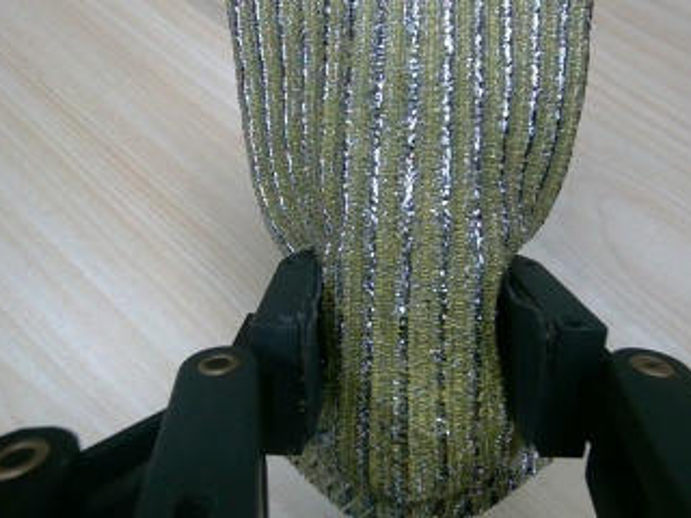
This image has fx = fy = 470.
* **which farther the point at 139,24 or the point at 614,400:** The point at 139,24.
* **which farther the point at 515,210 or the point at 134,294:** The point at 134,294.
* **the point at 119,482 distance to camera:** 6.4 centimetres.
* **depth to the point at 584,355:** 6.9 centimetres.
* **camera depth of the point at 396,326:** 8.1 centimetres.
* **the point at 614,400–the point at 134,294 distance:** 16.4 centimetres.
